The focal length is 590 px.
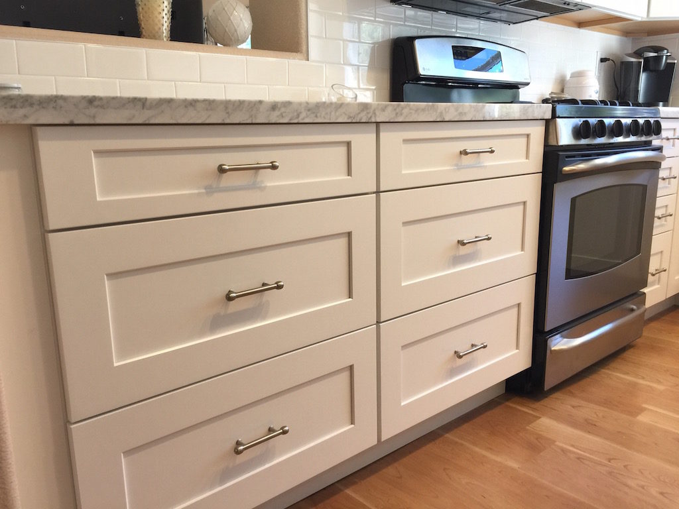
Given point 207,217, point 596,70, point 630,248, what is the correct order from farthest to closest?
point 596,70 > point 630,248 > point 207,217

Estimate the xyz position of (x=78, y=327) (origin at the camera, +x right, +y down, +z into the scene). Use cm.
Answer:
(-41, 11, 92)

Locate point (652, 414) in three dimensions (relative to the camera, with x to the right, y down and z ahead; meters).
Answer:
(0.94, 0.48, 1.77)

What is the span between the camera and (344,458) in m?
1.36

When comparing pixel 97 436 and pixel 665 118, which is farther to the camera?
pixel 665 118

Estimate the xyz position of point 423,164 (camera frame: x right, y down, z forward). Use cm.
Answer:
(20, -22, 140)

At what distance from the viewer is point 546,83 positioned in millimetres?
2668

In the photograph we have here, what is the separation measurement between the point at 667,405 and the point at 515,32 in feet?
5.11

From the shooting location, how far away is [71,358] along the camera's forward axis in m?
0.92

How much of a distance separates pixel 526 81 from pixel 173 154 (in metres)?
1.77

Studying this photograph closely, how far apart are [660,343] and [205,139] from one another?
2.09 metres

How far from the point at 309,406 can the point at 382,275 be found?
0.33 m

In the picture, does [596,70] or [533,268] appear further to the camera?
[596,70]

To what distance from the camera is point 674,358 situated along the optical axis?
220 cm

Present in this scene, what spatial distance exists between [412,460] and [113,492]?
819 mm

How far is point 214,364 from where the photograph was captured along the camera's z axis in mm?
1087

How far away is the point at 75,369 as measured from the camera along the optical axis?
93cm

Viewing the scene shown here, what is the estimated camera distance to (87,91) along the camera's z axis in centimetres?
142

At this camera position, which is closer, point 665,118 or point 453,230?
point 453,230

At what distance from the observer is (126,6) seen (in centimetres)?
155

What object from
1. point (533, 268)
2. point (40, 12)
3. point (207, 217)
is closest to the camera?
point (207, 217)

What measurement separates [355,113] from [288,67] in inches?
25.7

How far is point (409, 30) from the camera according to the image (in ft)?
6.85
